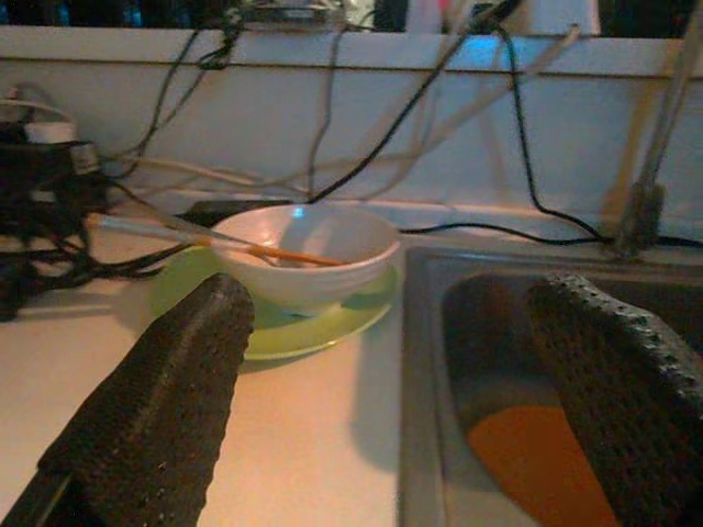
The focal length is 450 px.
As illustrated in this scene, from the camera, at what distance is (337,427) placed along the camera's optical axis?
0.270 m

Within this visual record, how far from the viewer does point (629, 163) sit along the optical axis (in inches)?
19.94

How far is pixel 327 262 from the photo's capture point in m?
0.375

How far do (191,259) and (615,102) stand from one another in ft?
1.563

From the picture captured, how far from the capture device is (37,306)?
1.281 ft

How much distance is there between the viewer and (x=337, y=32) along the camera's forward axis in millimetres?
484

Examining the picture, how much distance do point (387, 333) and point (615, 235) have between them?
33.0 cm

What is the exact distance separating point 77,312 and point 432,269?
1.120 feet

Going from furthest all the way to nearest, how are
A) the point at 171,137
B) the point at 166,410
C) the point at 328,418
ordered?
the point at 171,137, the point at 328,418, the point at 166,410

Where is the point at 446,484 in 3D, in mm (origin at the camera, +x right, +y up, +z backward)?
(48, -117, -235)

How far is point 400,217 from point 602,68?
27.2 centimetres

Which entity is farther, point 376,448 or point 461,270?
point 461,270

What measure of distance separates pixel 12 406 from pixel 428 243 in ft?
1.381

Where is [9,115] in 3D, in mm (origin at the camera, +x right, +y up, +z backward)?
(-436, 187, -555)

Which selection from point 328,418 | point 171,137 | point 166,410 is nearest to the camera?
point 166,410

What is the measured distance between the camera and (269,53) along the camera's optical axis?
50.1cm

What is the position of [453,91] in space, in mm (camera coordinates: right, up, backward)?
(108, 190, -488)

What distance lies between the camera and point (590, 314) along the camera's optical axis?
79 mm

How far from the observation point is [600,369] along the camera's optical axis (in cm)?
7.5

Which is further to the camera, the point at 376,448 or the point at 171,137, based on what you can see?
the point at 171,137

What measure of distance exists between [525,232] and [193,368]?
1.772 ft

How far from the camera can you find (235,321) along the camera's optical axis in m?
0.092

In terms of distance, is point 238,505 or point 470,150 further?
point 470,150
